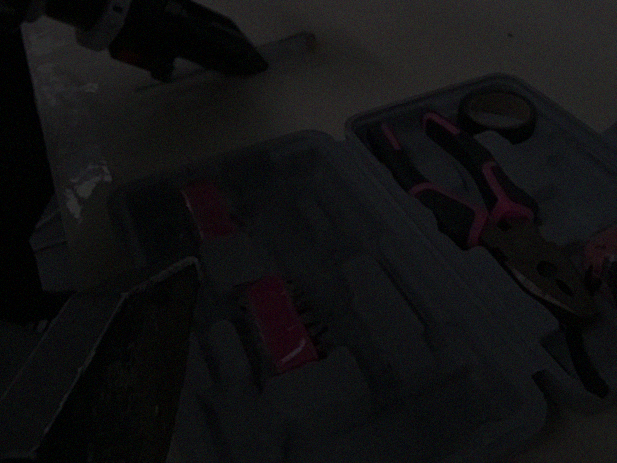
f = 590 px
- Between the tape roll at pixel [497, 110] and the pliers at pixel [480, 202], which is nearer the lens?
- the pliers
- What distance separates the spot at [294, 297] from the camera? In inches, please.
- about 9.6 inches
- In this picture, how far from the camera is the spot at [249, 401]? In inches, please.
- about 8.5 inches
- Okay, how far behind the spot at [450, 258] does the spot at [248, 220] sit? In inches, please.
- about 1.6 inches
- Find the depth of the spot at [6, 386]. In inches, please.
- about 2.5 inches
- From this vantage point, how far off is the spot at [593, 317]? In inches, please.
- about 8.9 inches
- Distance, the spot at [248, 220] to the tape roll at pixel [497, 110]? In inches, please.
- about 6.2 inches
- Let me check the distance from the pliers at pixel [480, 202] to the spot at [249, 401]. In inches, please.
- about 5.6 inches
